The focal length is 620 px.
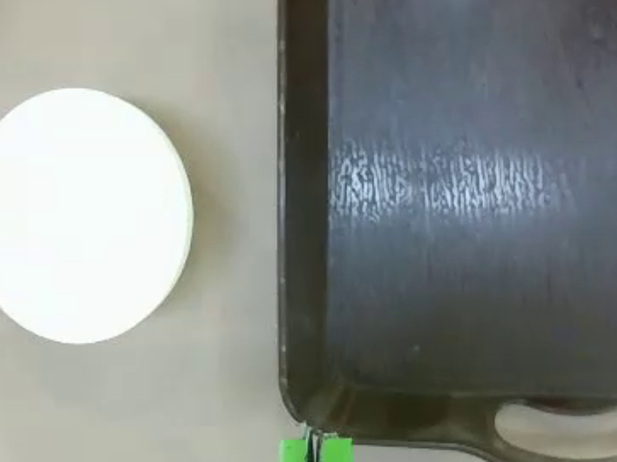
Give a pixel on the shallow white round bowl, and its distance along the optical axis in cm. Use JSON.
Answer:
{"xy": [80, 214], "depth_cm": 26.4}

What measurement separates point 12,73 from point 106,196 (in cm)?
11.1

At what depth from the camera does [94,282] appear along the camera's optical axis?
0.262 m

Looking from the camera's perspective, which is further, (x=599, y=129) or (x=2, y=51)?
(x=2, y=51)

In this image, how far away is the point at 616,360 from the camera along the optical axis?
0.270m

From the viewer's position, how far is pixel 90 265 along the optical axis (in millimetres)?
263

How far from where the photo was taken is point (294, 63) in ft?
0.853

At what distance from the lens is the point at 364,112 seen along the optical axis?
27.9cm

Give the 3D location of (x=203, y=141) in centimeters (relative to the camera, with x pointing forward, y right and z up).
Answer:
(29.3, -5.0, 4.3)

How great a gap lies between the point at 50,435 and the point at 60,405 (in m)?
0.023

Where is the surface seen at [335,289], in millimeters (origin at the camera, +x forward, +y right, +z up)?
(288, 13, -27)

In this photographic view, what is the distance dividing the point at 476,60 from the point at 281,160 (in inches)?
3.97

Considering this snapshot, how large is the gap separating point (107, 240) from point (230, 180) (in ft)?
0.214

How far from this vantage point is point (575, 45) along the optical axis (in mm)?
261

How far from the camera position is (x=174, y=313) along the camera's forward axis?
30.2 centimetres

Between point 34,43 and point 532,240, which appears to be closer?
point 532,240

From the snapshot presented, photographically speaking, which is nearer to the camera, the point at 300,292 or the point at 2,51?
the point at 300,292

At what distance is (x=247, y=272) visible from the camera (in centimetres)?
29.5
